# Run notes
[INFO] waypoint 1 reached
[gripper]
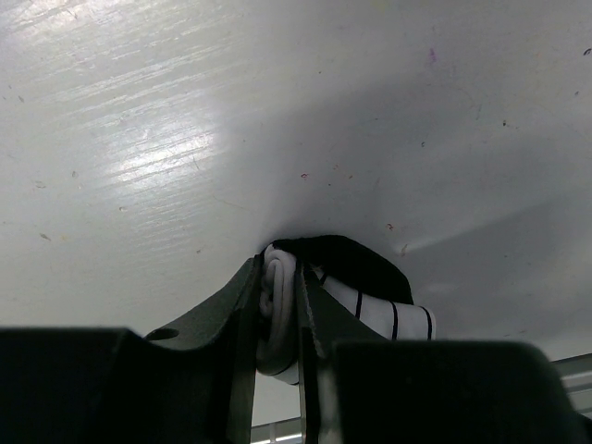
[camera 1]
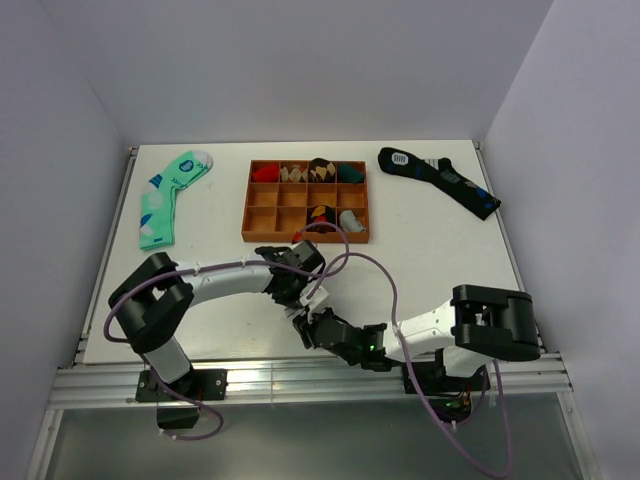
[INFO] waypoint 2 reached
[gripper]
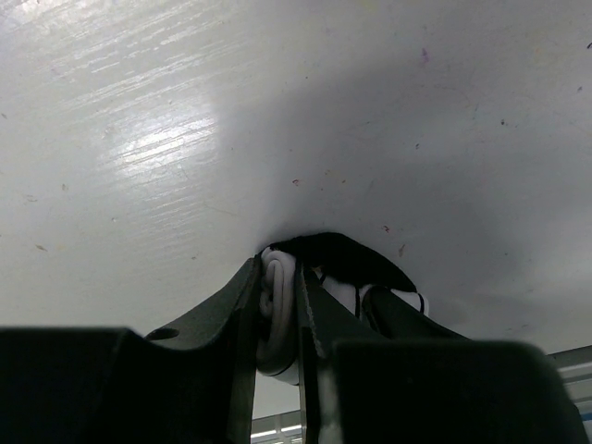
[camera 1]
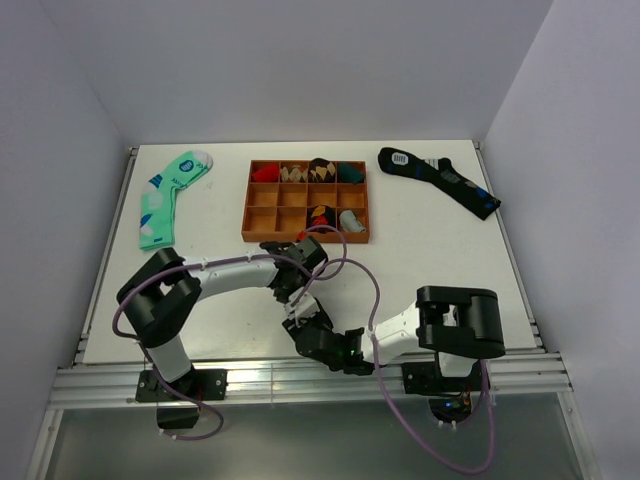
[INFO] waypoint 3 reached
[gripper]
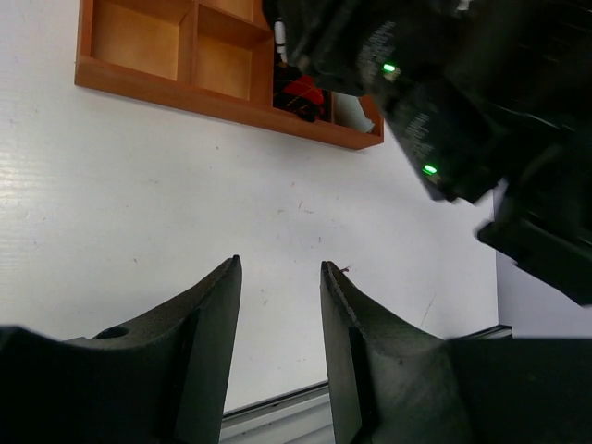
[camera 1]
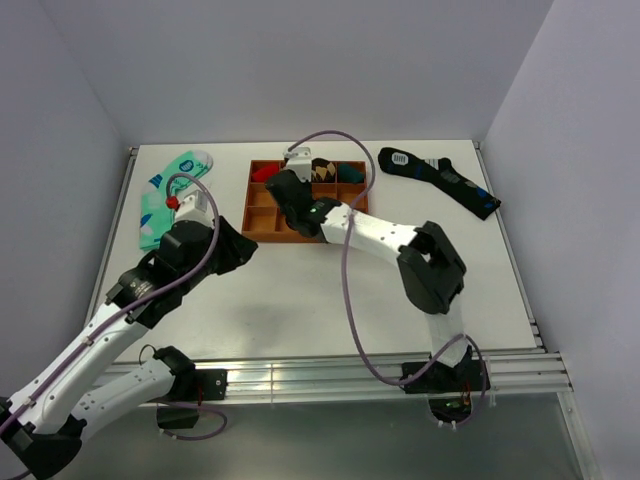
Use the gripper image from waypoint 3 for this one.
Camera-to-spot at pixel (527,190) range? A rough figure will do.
About 6 inches.
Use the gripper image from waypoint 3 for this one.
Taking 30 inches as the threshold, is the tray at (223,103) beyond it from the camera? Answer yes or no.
No.
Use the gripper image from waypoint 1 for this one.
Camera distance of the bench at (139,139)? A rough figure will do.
About 5 inches.
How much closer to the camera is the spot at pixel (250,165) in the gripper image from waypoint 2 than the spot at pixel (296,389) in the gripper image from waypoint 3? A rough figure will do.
12 inches.
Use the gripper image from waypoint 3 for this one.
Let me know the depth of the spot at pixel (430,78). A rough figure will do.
About 7 inches.
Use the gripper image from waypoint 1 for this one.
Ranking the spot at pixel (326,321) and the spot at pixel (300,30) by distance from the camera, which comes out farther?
The spot at pixel (300,30).
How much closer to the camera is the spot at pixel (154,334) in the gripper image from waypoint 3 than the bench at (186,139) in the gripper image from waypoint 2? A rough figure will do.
2 inches.
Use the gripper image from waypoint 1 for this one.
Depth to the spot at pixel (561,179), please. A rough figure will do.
About 6 inches.
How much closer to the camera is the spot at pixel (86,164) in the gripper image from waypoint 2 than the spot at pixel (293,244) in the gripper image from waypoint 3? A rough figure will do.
12 inches.
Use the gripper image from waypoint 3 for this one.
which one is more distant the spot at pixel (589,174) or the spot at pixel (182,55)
The spot at pixel (182,55).
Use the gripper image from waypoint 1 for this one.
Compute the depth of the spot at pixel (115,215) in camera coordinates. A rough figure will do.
About 6 inches.
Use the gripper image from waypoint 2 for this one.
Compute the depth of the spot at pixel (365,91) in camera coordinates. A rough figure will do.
About 5 inches.
